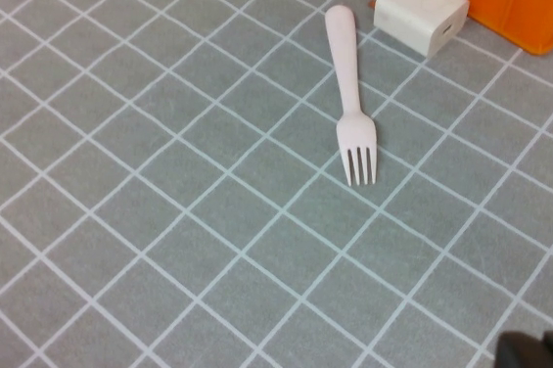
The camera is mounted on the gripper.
### I'm curious how wide the handle is. Use centimetres.
1.8

### How far is the handle from me, looking through this camera? Use centimetres.
45.7

